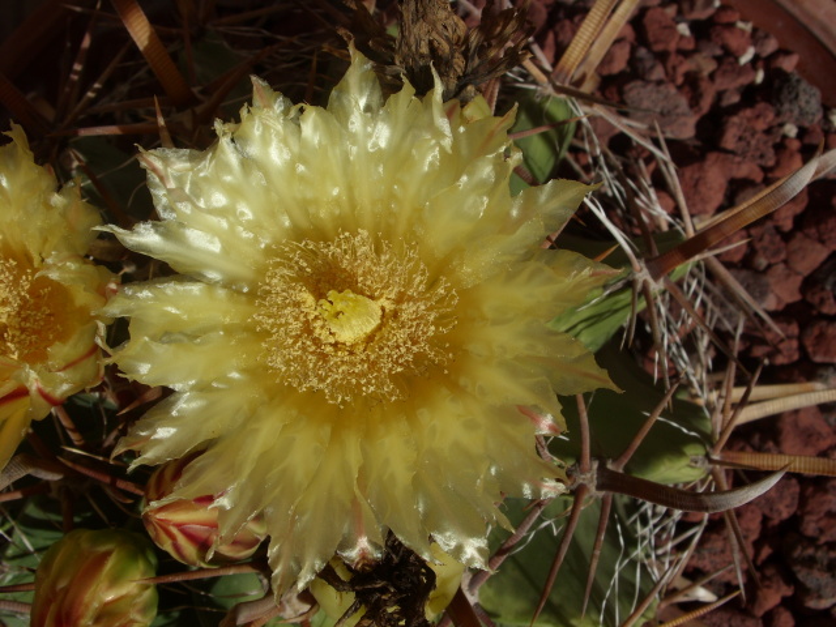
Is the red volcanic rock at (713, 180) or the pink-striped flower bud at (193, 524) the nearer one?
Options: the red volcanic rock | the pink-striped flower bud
the pink-striped flower bud
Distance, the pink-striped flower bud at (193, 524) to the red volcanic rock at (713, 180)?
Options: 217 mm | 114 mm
114 mm
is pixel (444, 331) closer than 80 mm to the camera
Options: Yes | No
No
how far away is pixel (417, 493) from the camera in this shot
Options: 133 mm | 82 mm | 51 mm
133 mm
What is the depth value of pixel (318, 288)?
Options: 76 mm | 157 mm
157 mm
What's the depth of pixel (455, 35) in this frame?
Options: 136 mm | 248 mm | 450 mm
136 mm
